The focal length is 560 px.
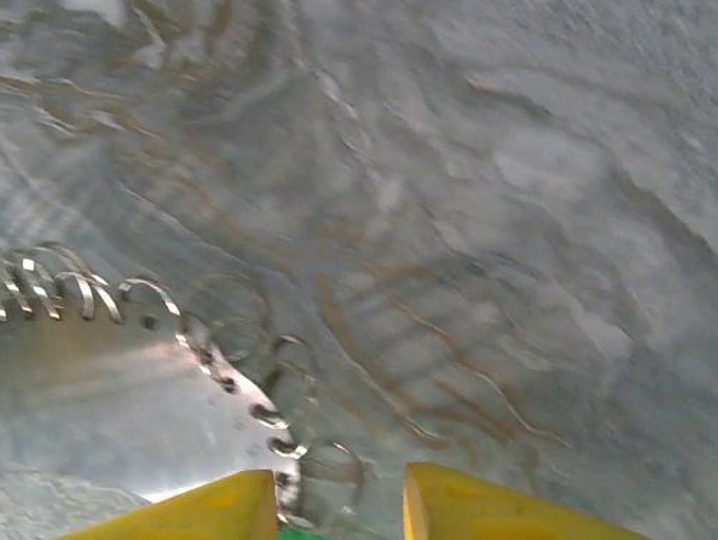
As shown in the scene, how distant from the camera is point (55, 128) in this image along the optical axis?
6.33 inches

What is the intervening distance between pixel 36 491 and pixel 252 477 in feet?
0.38

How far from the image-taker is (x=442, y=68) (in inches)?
5.43

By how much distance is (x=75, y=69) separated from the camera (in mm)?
160

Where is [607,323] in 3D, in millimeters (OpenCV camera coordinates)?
(57, 12, 130)

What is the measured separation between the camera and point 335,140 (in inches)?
5.65

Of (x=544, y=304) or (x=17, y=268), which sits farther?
(x=17, y=268)

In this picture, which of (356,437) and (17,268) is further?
(17,268)

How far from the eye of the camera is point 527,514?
7.3cm

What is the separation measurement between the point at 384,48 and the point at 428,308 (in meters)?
0.07

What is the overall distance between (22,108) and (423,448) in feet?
0.49

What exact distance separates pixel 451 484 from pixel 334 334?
66 mm

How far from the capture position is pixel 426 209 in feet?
0.45

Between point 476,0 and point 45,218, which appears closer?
point 476,0

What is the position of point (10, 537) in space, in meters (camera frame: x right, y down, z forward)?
(-0.106, 0.082, 0.164)

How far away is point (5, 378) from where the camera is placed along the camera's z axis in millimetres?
164

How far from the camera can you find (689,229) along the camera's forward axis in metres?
0.13

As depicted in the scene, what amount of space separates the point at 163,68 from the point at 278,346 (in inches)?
3.27

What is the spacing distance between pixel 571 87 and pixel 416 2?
4.3 cm

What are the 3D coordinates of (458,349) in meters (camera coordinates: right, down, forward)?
(0.024, 0.019, 0.137)

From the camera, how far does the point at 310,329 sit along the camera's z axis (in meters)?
0.14
